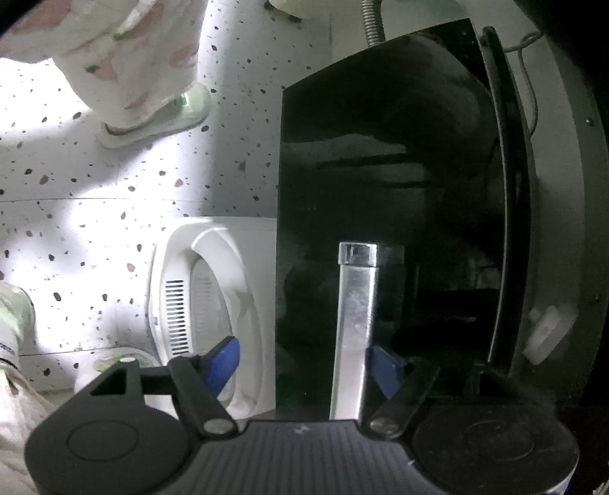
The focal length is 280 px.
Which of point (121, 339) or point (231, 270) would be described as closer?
point (231, 270)

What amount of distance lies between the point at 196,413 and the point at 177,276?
42.8 centimetres

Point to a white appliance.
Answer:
(213, 305)

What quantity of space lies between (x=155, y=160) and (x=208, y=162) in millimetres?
128

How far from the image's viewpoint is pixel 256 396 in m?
0.356

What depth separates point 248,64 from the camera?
0.603 metres

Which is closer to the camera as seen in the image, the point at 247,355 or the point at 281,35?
the point at 247,355

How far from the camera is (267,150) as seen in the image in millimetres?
690

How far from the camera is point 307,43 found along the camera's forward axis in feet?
2.312

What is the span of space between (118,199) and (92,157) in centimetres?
11.2

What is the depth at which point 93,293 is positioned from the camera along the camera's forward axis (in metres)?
0.462

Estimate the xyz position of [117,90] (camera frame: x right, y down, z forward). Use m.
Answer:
(-0.215, -0.218, 0.220)

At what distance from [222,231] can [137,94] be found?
0.774 feet

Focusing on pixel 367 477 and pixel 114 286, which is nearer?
pixel 367 477

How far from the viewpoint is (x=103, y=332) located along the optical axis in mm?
482

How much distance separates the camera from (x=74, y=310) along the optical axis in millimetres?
435

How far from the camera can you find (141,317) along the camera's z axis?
0.540 m

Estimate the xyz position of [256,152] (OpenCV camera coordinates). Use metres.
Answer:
(-0.120, -0.320, 0.669)
